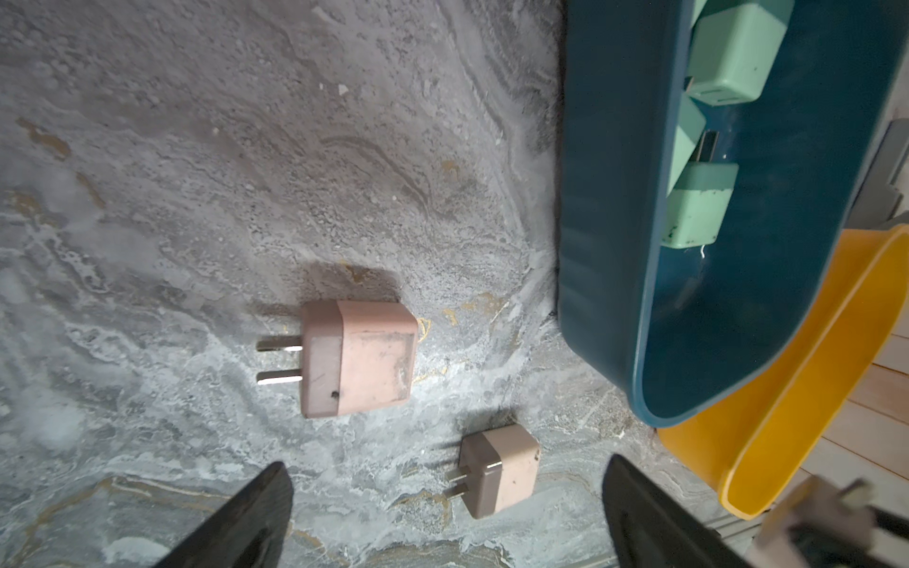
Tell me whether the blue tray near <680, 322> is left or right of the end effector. Looks like right.
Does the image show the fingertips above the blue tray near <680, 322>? No.
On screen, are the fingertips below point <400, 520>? No.
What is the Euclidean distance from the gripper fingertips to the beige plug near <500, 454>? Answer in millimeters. 104mm away.
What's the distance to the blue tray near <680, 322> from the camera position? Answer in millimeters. Roughly 227mm from the viewpoint.
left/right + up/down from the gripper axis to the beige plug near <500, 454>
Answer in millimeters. You'd move 31mm right and 77mm down.
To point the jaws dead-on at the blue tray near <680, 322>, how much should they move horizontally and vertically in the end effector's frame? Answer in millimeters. You'd move 167mm right and 35mm down.
